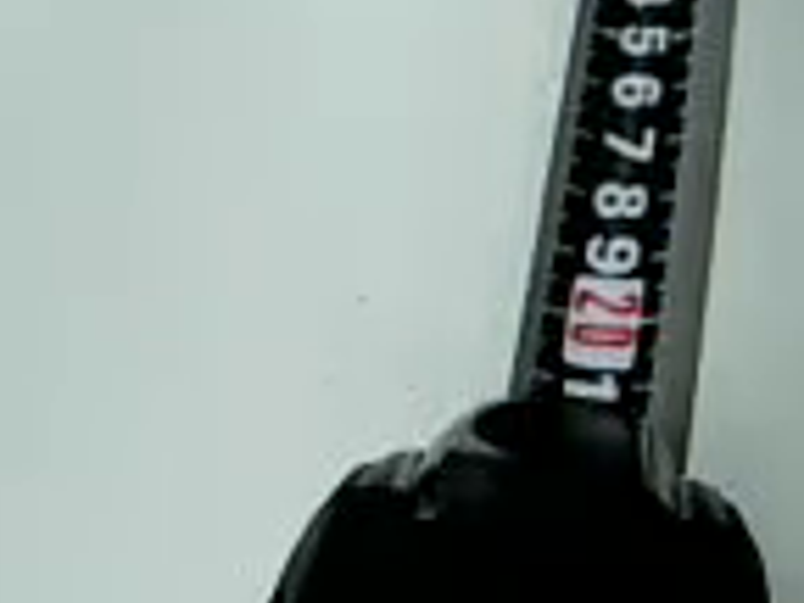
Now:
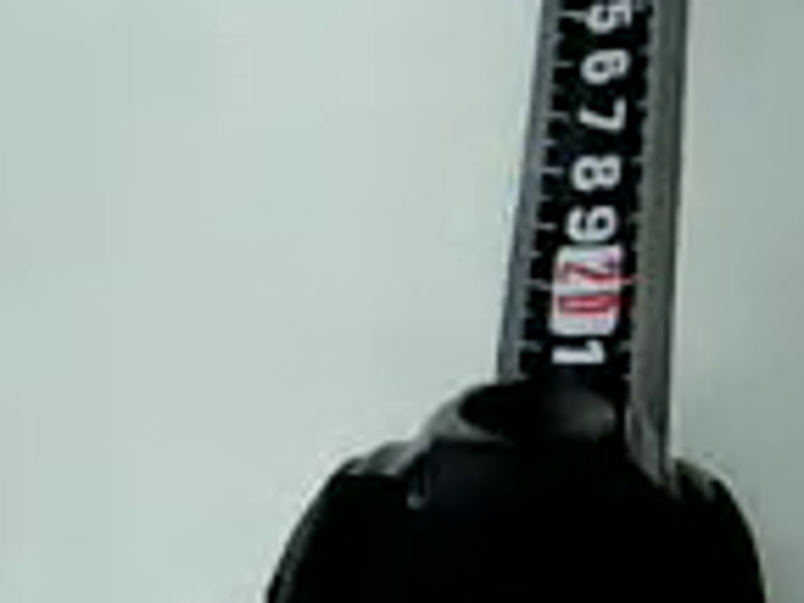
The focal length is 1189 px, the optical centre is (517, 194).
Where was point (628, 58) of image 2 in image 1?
[661, 88]
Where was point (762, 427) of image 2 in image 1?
[780, 447]
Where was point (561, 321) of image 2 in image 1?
[575, 351]
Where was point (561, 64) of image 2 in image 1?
[590, 83]
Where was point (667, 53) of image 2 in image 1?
[706, 85]
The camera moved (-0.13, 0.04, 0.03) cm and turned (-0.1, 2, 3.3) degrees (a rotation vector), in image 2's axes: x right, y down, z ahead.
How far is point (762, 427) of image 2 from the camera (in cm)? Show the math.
Match in image 1: (780, 447)
Lens distortion: too large to triangulate
Depth: about 17.4 cm
